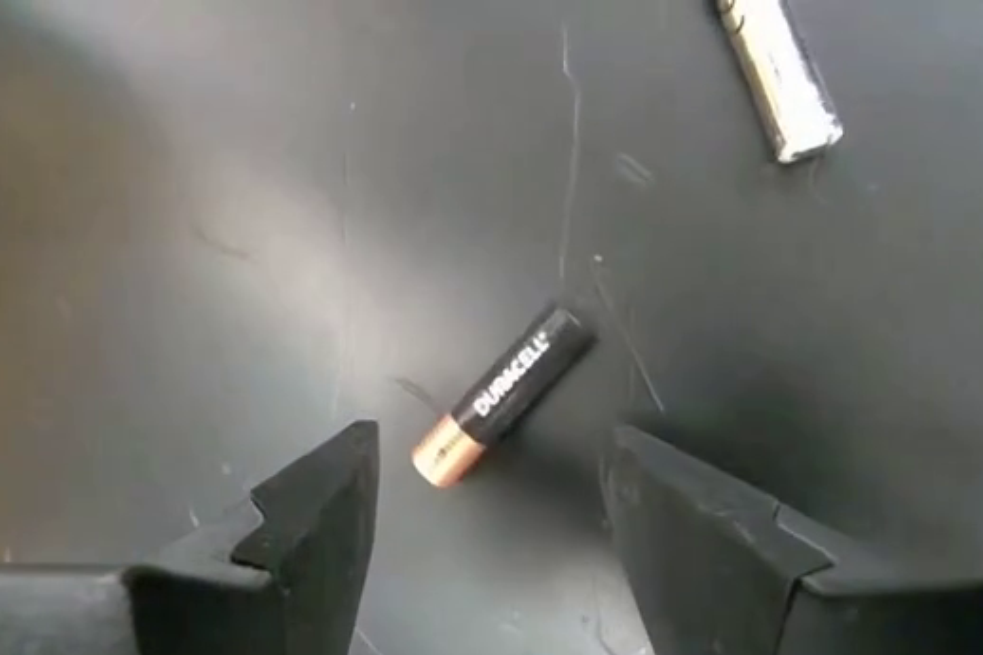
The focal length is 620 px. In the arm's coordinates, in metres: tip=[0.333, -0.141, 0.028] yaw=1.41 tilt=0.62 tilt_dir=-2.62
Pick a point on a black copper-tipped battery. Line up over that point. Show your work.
Black copper-tipped battery: pixel (503, 395)
Spot straight below the gripper: (549, 447)
Gap right in the image ≈ -0.006 m
Gap up in the image ≈ 0.012 m
Image right, in the arm's axes = (cos(yaw), sin(yaw)) = (cos(1.41), sin(1.41)) = (0.160, 0.987)
Image up, in the arm's axes = (-sin(yaw), cos(yaw)) = (-0.987, 0.160)
Move = gap right · image right + gap up · image up = -0.006 · (0.160, 0.987) + 0.012 · (-0.987, 0.160) = (-0.013, -0.004) m
New position = tip + move = (0.333, -0.141) + (-0.013, -0.004) = (0.320, -0.145) m
Distance to move = √((-0.013)² + (-0.004)²) = 0.014 m
Lined up before the move (within 0.02 m)? 0.014 < 0.02, so yes
